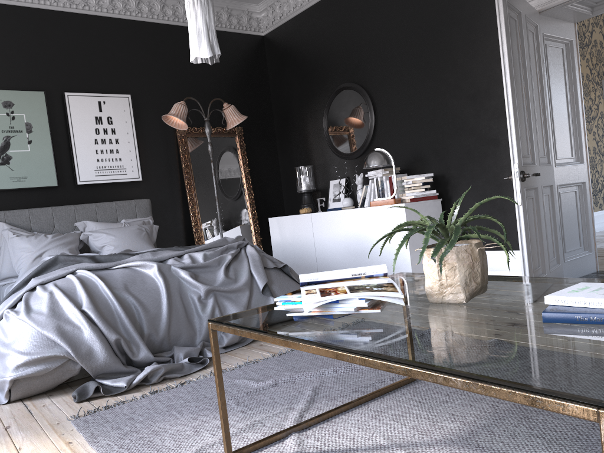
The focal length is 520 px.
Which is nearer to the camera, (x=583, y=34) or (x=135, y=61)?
(x=135, y=61)

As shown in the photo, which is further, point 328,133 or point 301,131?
point 301,131

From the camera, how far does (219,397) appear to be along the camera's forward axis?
2003 mm

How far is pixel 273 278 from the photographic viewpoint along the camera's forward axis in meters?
4.25

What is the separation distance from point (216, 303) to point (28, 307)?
124 cm

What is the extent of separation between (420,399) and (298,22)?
5.84 meters

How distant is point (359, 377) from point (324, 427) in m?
0.64

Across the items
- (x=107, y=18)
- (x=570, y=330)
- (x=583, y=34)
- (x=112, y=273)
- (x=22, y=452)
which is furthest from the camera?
(x=583, y=34)

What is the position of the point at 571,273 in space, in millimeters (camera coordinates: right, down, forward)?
(2428, 333, 4705)

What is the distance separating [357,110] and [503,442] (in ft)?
16.1

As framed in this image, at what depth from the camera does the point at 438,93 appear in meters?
5.34

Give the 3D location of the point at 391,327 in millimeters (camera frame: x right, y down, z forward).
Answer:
(263, 265, 1539)

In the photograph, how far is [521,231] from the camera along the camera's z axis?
372 centimetres

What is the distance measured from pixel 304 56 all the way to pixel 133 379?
512cm

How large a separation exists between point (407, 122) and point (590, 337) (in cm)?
475

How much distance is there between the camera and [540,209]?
4.05 m

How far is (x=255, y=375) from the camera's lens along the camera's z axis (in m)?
3.07

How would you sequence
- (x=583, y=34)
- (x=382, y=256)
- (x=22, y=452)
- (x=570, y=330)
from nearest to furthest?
1. (x=570, y=330)
2. (x=22, y=452)
3. (x=382, y=256)
4. (x=583, y=34)

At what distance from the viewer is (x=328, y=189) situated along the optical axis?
6.92 meters

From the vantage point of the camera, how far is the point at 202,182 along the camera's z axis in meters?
6.88

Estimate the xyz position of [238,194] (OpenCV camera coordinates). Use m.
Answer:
(-0.87, -0.59, 7.18)

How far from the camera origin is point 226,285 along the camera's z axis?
3.98 m

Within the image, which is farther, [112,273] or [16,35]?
[16,35]
